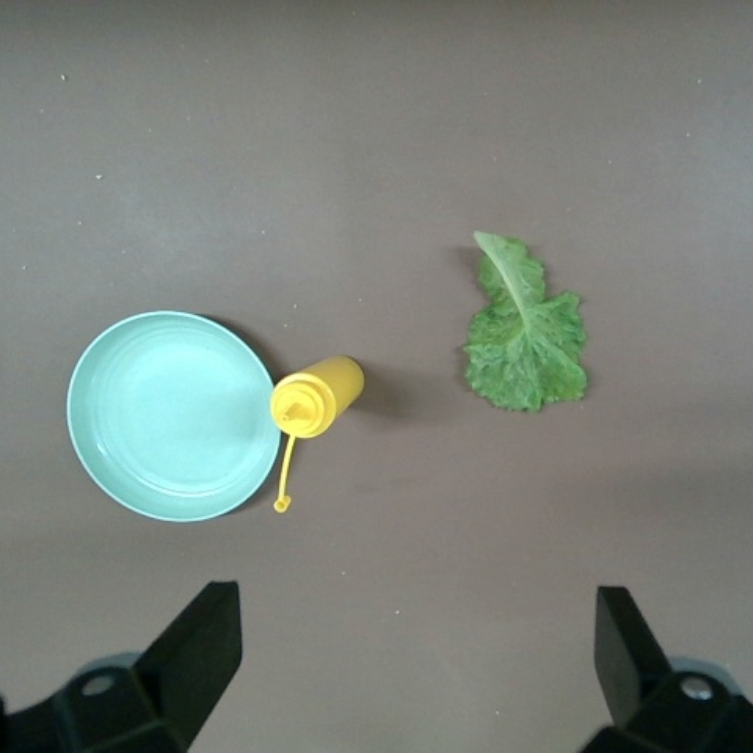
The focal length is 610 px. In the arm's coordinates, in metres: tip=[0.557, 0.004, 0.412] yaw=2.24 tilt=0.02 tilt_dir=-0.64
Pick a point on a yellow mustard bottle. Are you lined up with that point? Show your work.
Yellow mustard bottle: pixel (319, 397)
Where the gripper would land: (456, 389)
Offset right in the image: about -0.092 m
Offset up in the image: about 0.016 m
Image right, in the arm's axes = (cos(yaw), sin(yaw)) = (cos(2.24), sin(2.24)) = (-0.620, 0.784)
Image up, in the arm's axes = (-sin(yaw), cos(yaw)) = (-0.784, -0.620)
Move = offset right * image right + offset up * image up = -0.092 * (-0.620, 0.784) + 0.016 * (-0.784, -0.620) = (0.044, -0.082) m
Goal = tip + move = (0.557, 0.004) + (0.044, -0.082) = (0.601, -0.078) m
Length of the move = sqrt(0.044^2 + (-0.082)^2) = 0.093 m
Lined up (within 0.02 m)? 0.093 >= 0.02, so no
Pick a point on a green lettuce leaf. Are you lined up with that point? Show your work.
Green lettuce leaf: pixel (523, 333)
Where the gripper would land: (456, 389)
Offset right in the image: about 0.061 m
Offset up in the image: about 0.053 m
Image right, in the arm's axes = (cos(yaw), sin(yaw)) = (cos(2.24), sin(2.24)) = (-0.620, 0.784)
Image up, in the arm's axes = (-sin(yaw), cos(yaw)) = (-0.784, -0.620)
Move = offset right * image right + offset up * image up = 0.061 * (-0.620, 0.784) + 0.053 * (-0.784, -0.620) = (-0.079, 0.015) m
Goal = tip + move = (0.557, 0.004) + (-0.079, 0.015) = (0.478, 0.019) m
Length of the move = sqrt((-0.079)^2 + 0.015^2) = 0.080 m
Lined up (within 0.02 m)? 0.080 >= 0.02, so no
